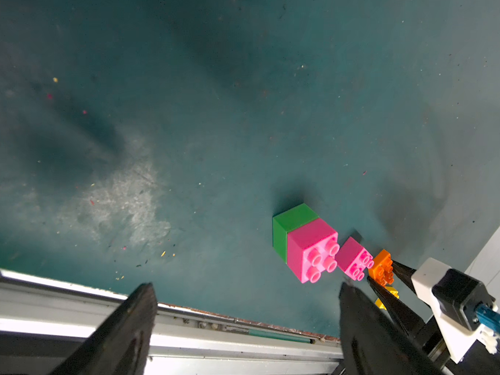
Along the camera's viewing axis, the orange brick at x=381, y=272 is three hundred eighteen millimetres out.
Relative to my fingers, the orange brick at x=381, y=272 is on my right.
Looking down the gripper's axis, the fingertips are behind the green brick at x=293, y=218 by ninety millimetres.
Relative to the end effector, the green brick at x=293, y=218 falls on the right.
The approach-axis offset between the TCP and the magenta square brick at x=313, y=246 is sixty-three millimetres.
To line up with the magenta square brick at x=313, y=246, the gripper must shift right.
